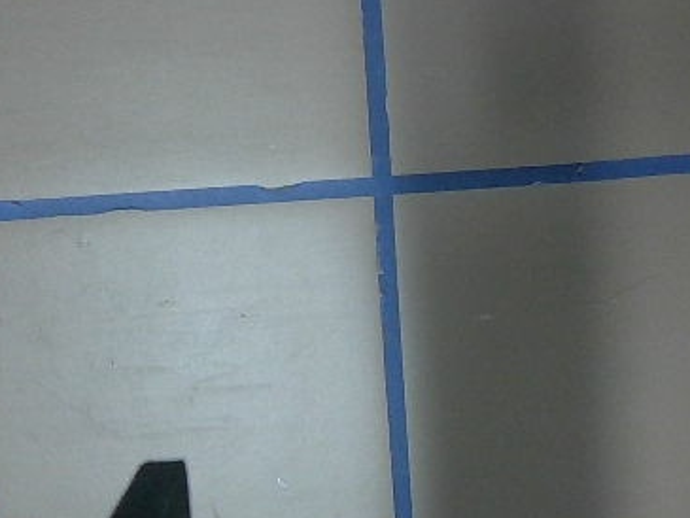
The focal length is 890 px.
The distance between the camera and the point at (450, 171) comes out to 0.448 meters.
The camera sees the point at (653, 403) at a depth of 0.470 meters.
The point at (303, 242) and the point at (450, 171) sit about 0.084 meters from each other.
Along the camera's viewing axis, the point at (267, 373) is 0.477 meters out.
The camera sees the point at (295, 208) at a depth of 0.456 meters.
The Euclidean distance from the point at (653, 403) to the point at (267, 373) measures 0.208 meters.
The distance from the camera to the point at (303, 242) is 0.460 meters.
